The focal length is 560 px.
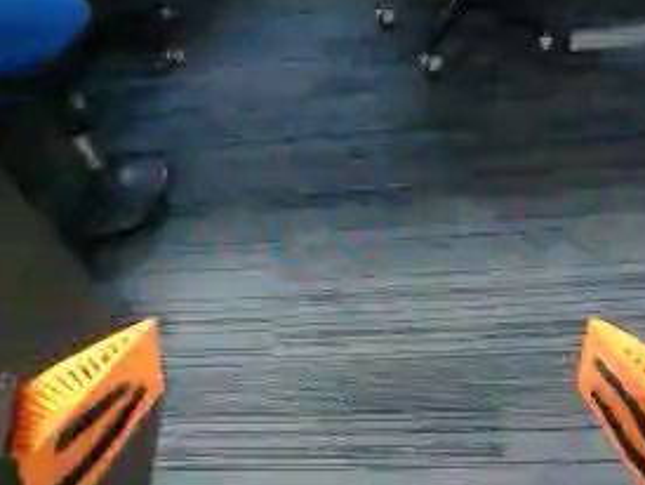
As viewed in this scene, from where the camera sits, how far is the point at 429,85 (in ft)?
5.473

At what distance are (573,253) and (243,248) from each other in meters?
0.759

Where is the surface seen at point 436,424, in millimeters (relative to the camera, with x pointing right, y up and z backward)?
(206, -327, -1022)

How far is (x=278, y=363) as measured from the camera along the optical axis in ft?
3.826

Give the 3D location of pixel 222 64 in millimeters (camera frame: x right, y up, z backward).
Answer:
(-351, 626, -1965)

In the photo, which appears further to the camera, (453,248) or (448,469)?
(453,248)

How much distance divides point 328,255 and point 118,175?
612mm

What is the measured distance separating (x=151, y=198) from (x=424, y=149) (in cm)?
72.3

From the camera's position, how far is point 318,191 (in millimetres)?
1462

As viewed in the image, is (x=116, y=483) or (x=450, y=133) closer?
(x=116, y=483)

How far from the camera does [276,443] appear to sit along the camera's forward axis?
1.061 metres

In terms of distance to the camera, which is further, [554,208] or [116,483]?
[554,208]

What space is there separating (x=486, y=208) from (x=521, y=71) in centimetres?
57.2

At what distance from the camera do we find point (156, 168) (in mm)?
1519

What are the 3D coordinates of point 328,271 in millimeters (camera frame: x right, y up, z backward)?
(14, -65, -1287)

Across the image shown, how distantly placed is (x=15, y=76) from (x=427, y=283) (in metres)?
0.919

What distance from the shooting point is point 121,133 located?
1.794 meters

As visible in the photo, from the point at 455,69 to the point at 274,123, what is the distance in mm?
587

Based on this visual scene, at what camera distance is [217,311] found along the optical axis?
1.275 m

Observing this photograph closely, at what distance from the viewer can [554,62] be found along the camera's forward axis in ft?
5.350

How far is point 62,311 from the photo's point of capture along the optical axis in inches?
34.26
